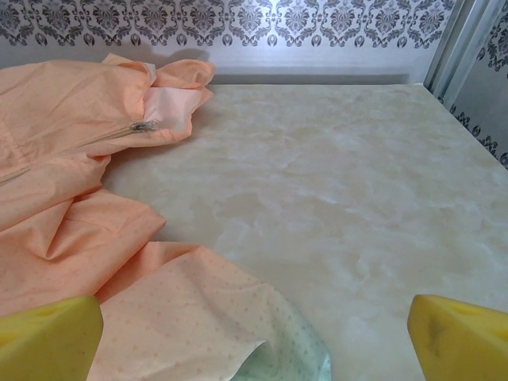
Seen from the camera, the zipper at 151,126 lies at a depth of 12 inches.
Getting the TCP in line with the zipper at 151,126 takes 4 inches left and 0 inches up.
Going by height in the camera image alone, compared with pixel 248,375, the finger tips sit higher.
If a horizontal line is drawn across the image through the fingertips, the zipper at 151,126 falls above it.
